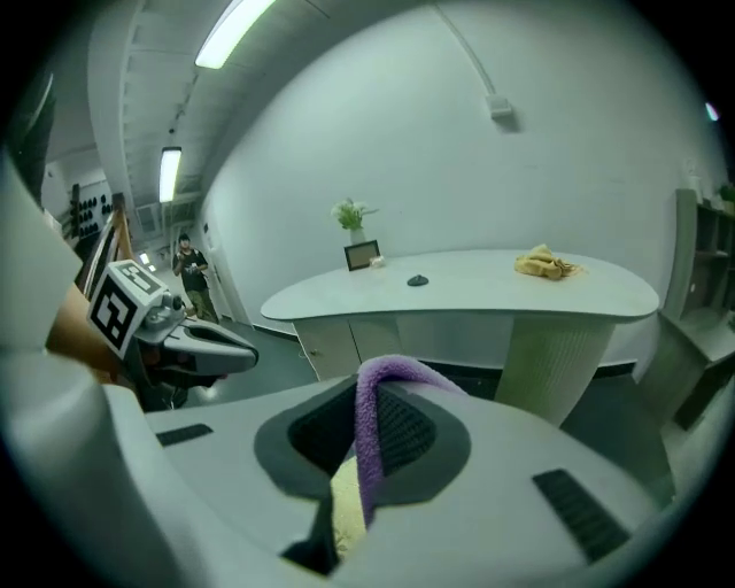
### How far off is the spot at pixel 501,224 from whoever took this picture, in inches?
23.0 inches

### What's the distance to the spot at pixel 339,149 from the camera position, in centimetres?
78.3 centimetres

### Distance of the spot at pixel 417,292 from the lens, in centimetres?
38.0 centimetres

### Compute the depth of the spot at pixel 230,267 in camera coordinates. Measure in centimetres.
206.6 centimetres

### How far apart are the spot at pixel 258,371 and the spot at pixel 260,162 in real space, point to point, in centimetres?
183.9 centimetres

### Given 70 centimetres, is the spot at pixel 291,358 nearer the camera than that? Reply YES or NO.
NO

